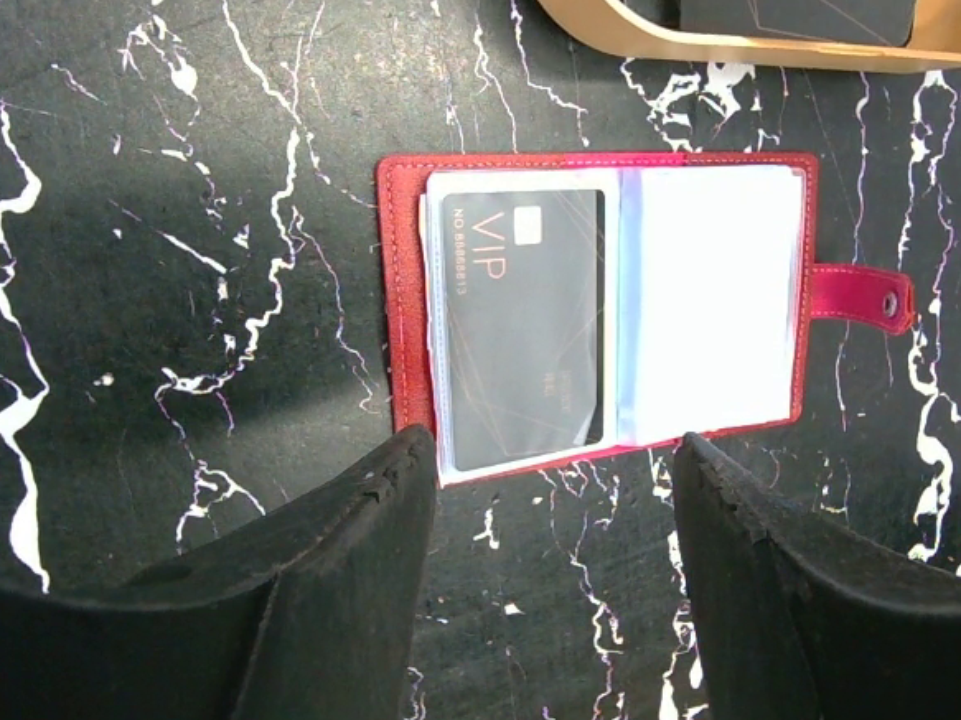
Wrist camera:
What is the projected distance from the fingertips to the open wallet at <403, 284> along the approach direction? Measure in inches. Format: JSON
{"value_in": 2.7}
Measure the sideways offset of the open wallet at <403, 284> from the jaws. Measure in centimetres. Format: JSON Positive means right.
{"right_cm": -4.5}
